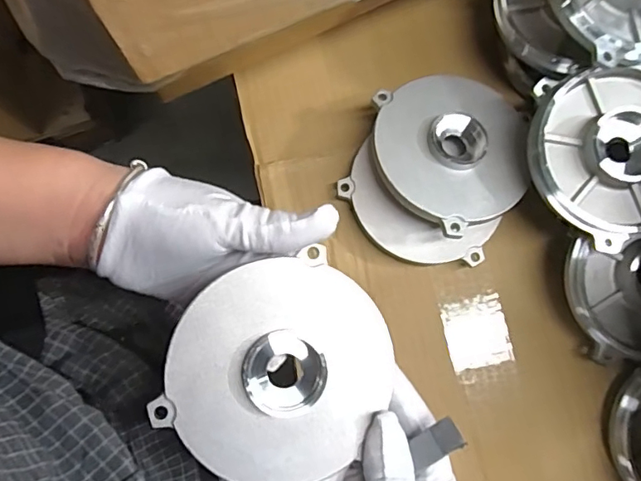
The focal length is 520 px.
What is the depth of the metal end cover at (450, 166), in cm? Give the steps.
Endpoints: (450, 75), (450, 238)
True size ≈ 11.4 cm
Size in the image = 238 − 75 = 163 px
Depth = focal length × true size ÷ size in the image = 520 × 11.4 ÷ 163 = 36.4 cm
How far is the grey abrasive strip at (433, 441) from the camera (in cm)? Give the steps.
Endpoints: (411, 457), (459, 430)
True size ≈ 2.8 cm
Size in the image = √((459 − 411)² + (457 − 430)²) = 55 px
Depth = focal length × true size ÷ size in the image = 520 × 2.8 ÷ 55 = 26.5 cm
